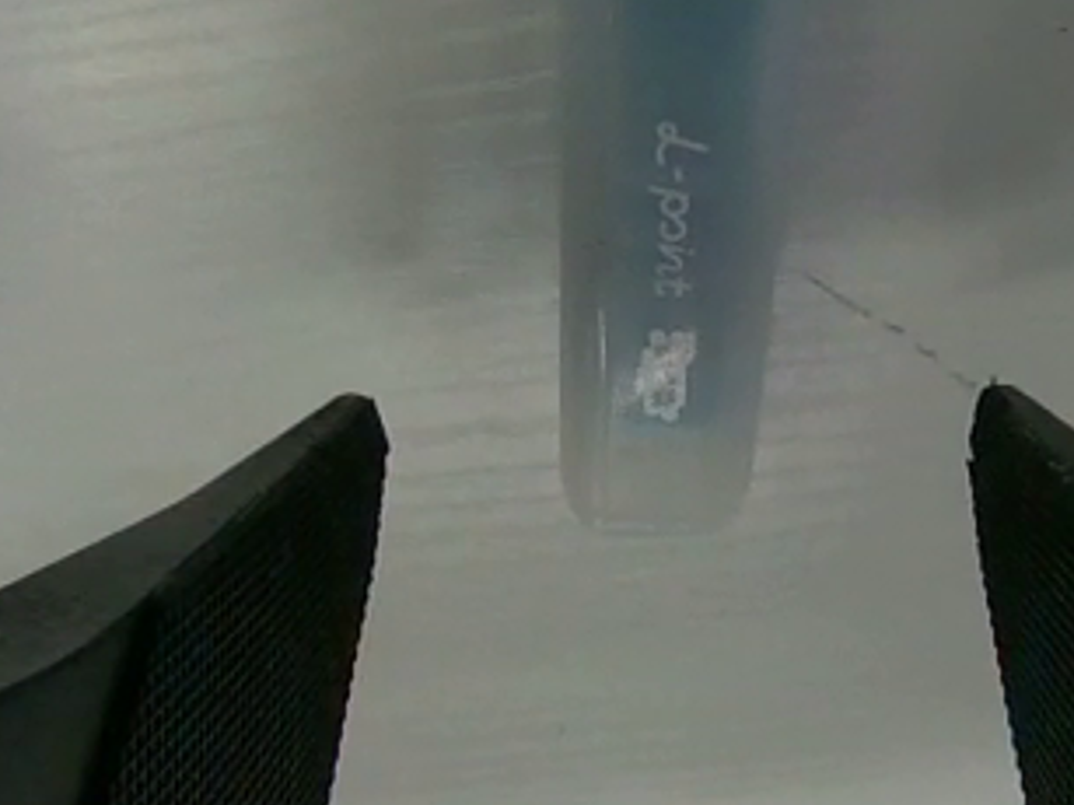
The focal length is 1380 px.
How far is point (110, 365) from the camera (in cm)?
16.8
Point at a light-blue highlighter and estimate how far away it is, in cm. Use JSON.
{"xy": [669, 103], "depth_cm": 13.9}
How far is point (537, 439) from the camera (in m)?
0.177
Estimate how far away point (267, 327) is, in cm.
16.5
